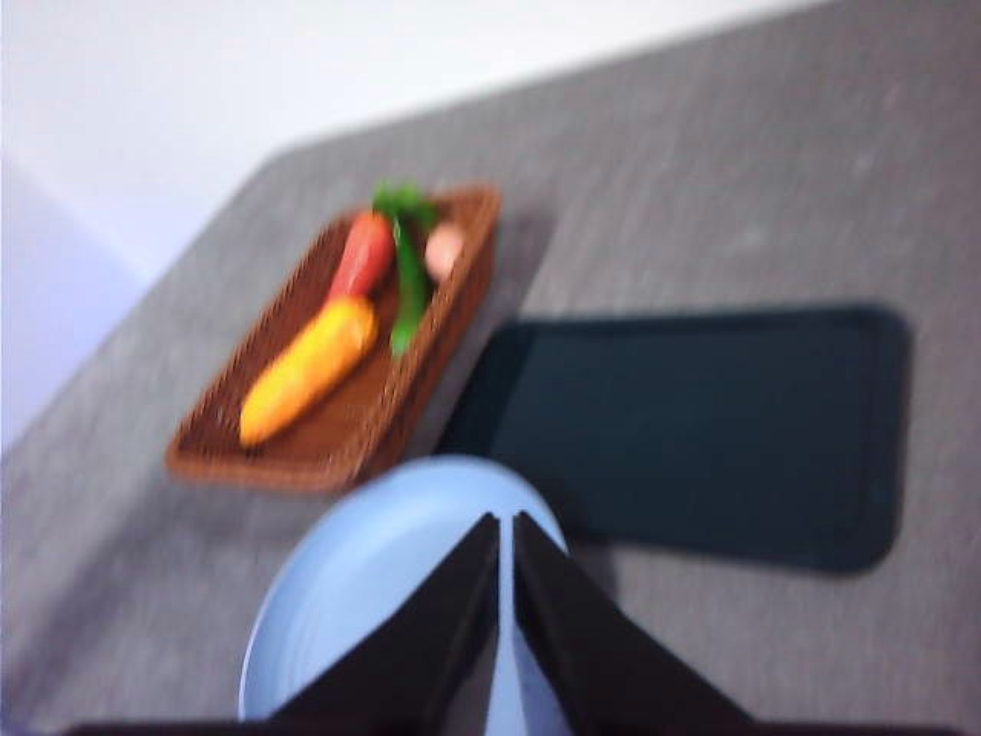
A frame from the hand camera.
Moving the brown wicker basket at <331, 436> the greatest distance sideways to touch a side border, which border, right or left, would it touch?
right
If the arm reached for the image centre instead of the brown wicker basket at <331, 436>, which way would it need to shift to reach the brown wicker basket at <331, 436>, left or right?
left
